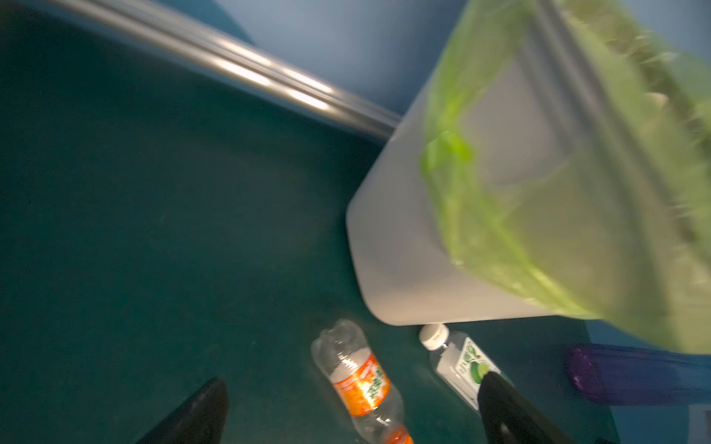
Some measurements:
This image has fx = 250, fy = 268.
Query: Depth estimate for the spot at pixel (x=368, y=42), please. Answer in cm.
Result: 31.9 cm.
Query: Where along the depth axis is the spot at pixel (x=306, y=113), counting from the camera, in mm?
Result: Its depth is about 418 mm.
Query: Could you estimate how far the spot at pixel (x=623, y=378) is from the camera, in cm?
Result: Looks like 43.2 cm.
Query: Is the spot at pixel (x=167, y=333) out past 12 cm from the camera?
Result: yep
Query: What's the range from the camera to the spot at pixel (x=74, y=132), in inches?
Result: About 11.1 in from the camera.
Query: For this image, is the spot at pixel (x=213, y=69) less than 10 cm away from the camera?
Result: nope
